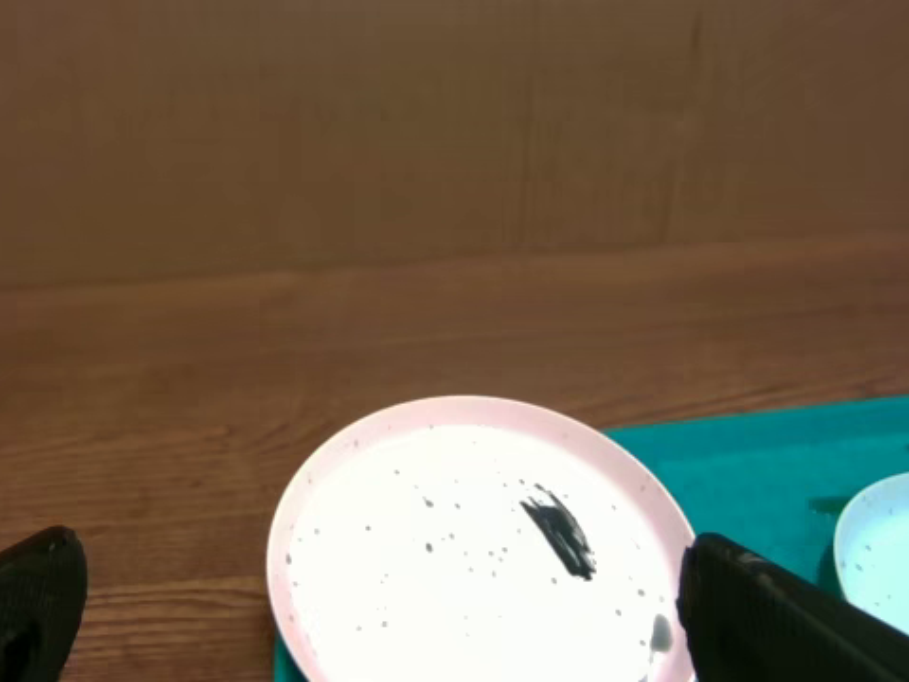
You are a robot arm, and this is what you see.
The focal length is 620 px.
- Is the gripper more to the left than the white plate near (425, 588) is? True or false?
- True.
- Along the tool's pointing axis, how far past the tip is the white plate near (425, 588)? Answer in a sentence.
- Depth-wise, along the approach, the white plate near (425, 588) lies in front of the fingers by 12.2 cm.
- Report the white plate near (425, 588)'s offset above or below the gripper's aim line in the gripper frame. Answer in a sentence.
- In the gripper's frame, the white plate near (425, 588) sits relative to its pointing line, up or down, at 14.1 cm down.
